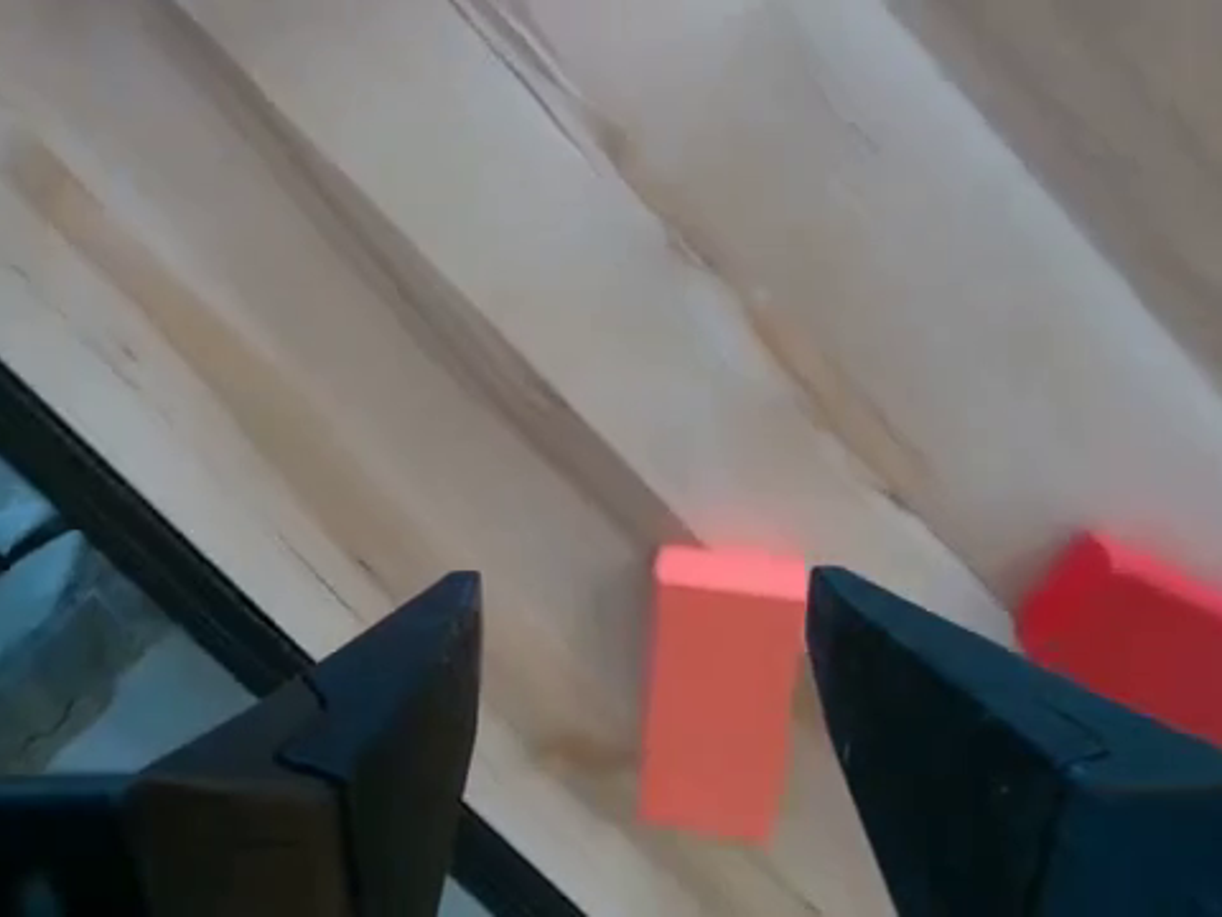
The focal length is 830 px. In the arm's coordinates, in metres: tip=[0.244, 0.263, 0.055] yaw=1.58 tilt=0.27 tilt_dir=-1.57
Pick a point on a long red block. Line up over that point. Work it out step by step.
Long red block: at (731, 597)
Going straight down, the gripper lands at: (712, 448)
Error right in the picture ≈ 0.007 m
Error up in the picture ≈ -0.026 m
Picture right, in the arm's axes = (cos(yaw), sin(yaw)) = (cos(1.58), sin(1.58)) = (-0.009, 1.000)
Picture up, in the arm's axes = (-sin(yaw), cos(yaw)) = (-1.000, -0.009)
Move = error right × picture right + error up × picture up = 0.007 × (-0.009, 1.000) + (-0.026) × (-1.000, -0.009) = (0.026, 0.007) m
Goal = tip + move = (0.244, 0.263) + (0.026, 0.007) = (0.270, 0.270) m
Length of the move = √(0.026² + 0.007²) = 0.027 m
Lined up before moving (within 0.02 m)? 0.027 ≥ 0.02, so no
